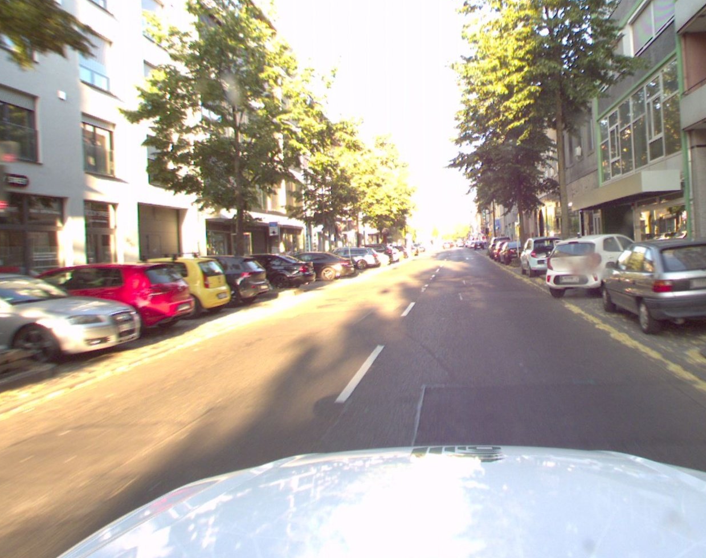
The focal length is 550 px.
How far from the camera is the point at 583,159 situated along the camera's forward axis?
2736 centimetres

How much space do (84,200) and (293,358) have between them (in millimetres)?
14892

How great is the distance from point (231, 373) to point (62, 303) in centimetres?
352

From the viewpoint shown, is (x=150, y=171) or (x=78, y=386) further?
(x=150, y=171)

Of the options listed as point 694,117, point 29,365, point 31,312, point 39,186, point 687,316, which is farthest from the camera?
point 39,186

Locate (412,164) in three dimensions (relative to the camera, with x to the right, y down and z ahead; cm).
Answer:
(593, -1080, 5181)

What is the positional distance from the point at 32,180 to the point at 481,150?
19249mm

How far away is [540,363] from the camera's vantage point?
21.5 ft

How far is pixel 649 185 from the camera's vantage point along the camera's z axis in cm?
1488

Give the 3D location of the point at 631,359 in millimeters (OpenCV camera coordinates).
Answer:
(3463, 1000, 6435)

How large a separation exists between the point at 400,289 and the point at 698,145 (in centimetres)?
1024

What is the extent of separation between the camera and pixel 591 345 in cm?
750

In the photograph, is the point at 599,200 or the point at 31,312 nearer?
the point at 31,312

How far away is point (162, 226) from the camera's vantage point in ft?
84.6

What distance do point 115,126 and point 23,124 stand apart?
2725mm

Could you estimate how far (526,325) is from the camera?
9.47m

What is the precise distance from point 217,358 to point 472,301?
6.85 m

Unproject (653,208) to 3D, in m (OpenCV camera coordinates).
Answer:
(10.55, -2.42, 17.73)

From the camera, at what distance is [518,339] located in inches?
323

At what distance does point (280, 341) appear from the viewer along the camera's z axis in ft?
32.1

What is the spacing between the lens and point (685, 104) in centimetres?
1395

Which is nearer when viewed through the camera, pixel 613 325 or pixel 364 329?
pixel 613 325

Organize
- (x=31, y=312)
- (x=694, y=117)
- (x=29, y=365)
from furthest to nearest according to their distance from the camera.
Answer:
(x=694, y=117), (x=31, y=312), (x=29, y=365)
